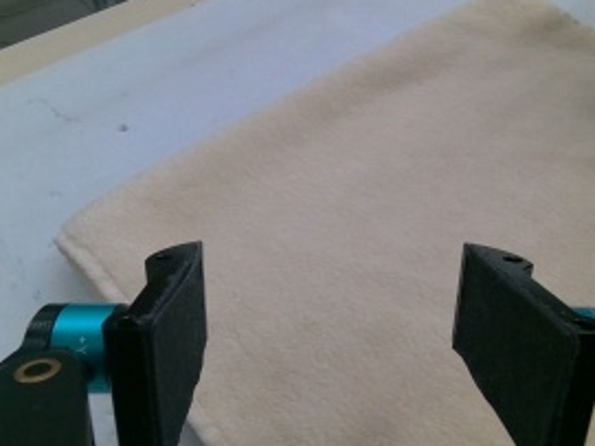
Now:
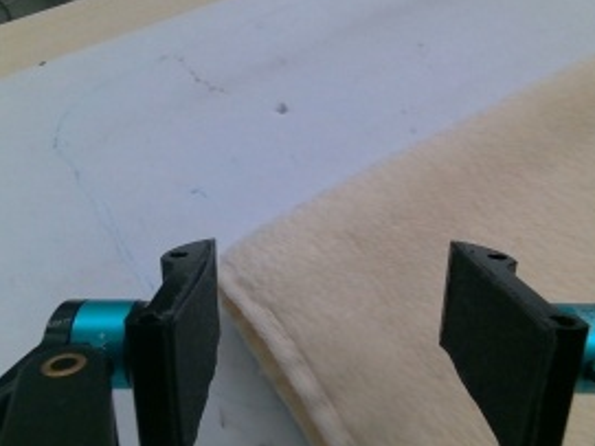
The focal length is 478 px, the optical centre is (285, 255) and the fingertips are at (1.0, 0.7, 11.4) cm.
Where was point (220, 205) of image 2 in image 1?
[74, 201]
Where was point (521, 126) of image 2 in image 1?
[281, 117]
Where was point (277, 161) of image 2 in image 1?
[118, 165]
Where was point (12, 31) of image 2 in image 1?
out of view
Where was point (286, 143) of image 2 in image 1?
[126, 152]
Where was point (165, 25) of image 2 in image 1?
[32, 76]
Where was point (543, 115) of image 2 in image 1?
[298, 108]
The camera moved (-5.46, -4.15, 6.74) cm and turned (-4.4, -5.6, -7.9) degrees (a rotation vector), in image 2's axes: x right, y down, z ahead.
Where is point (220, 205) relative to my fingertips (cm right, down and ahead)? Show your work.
Same point in image 1: (74, 201)
Lens distortion: small
Corrected for the turn = (74, 201) rotated by (4.4, 5.6, 7.9) degrees = (137, 141)
Parallax in x = 137 - 220 = -83 px
Pixels from centre = 137 - 285 = -148 px
Depth = (focal length * move right - pixels from centre * move ahead) / parallax = (478 * (-5.46) - (-148) * 6.74) / (-83) = (-2609.88 - (-997.52)) / (-83) = -1612.36 / (-83) = 19.4 cm
Right of the camera = (x - centre x) * depth / focal length = (220 - 285) * 19.4 / 478 = -2.6 cm
Down from the camera = (y - centre y) * depth / focal length = (205 - 255) * 19.4 / 478 = -2.0 cm
From the fingertips = (right, down, depth) - fingertips = (-2.6, -2.0, 19.4) - (1.0, 0.7, 11.4) = (-3.6, -2.7, 8.0) cm
Is that point where the fingertips would close? no
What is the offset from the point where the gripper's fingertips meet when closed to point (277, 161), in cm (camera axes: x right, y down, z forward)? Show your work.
Same point in image 1: (118, 165)
Lens distortion: small
Corrected for the turn = (118, 165) rotated by (4.4, 5.6, 7.9) degrees = (182, 111)
Parallax in x = 182 - 277 = -95 px
Pixels from centre = 182 - 285 = -103 px
Depth = (focal length * move right - pixels from centre * move ahead) / parallax = (478 * (-5.46) - (-103) * 6.74) / (-95) = (-2609.88 - (-694.22)) / (-95) = -1915.66 / (-95) = 20.2 cm
Right of the camera = (x - centre x) * depth / focal length = (277 - 285) * 20.2 / 478 = -0.3 cm
Down from the camera = (y - centre y) * depth / focal length = (161 - 255) * 20.2 / 478 = -4.0 cm
From the fingertips = (right, down, depth) - fingertips = (-0.3, -4.0, 20.2) - (1.0, 0.7, 11.4) = (-1.3, -4.7, 8.8) cm
Is that point where the fingertips would close? no
